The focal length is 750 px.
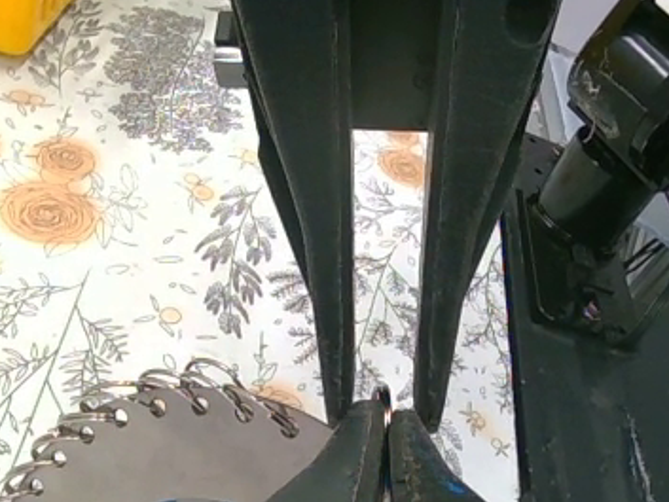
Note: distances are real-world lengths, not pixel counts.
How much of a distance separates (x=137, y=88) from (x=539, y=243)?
0.832ft

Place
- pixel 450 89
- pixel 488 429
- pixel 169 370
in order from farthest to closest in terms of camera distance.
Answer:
pixel 488 429 > pixel 169 370 > pixel 450 89

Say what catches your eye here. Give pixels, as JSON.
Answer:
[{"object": "keyring", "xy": [163, 472]}]

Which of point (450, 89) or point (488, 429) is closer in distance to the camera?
point (450, 89)

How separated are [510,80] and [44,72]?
359 mm

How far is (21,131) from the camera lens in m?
0.387

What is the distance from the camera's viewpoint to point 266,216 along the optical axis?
399mm

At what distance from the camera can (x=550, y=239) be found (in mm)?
460

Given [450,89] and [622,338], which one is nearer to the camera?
[450,89]

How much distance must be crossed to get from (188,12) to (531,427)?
36.1cm

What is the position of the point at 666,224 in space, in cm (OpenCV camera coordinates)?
(24.9, -2.0, 54.4)

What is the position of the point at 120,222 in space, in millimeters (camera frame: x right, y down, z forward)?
(-100, -13, 362)

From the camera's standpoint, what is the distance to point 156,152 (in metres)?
0.409

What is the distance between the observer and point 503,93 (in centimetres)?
13.0

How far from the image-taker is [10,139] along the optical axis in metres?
0.380

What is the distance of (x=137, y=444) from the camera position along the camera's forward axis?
186 millimetres

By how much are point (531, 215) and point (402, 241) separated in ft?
0.336

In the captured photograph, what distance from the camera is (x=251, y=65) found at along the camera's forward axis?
0.447ft
